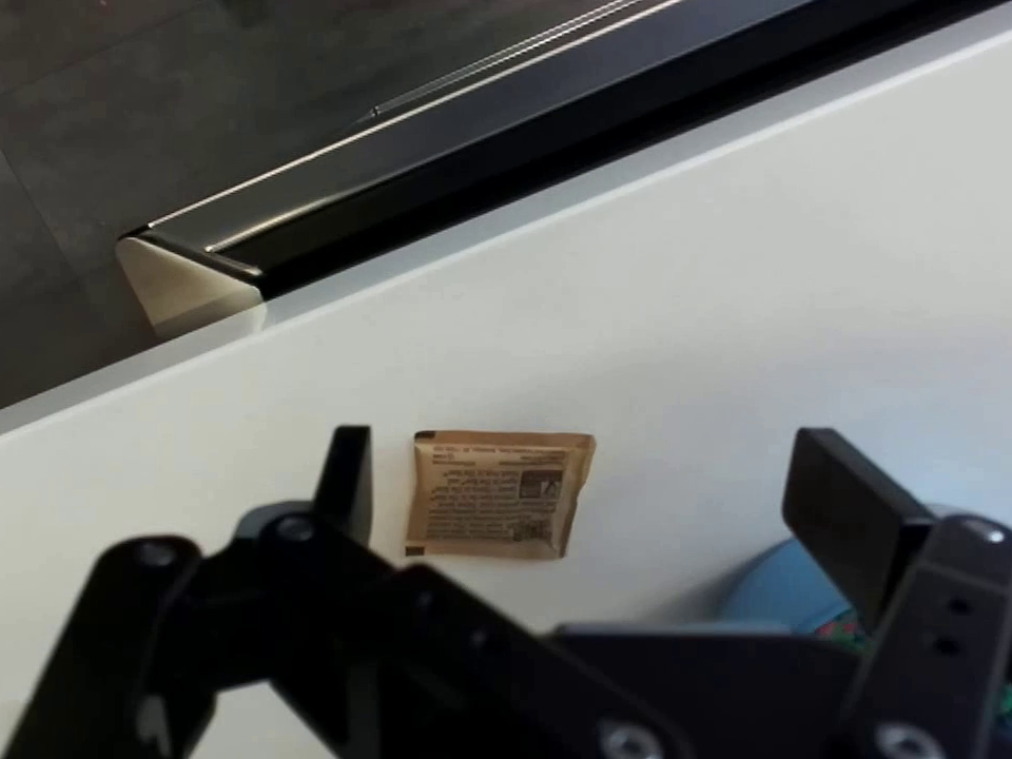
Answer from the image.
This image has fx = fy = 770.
What would you say the width of the brown sachet is? No need to be exact.
2 inches
Depth of the brown sachet from the viewer?
A) 10 inches
B) 6 inches
A)
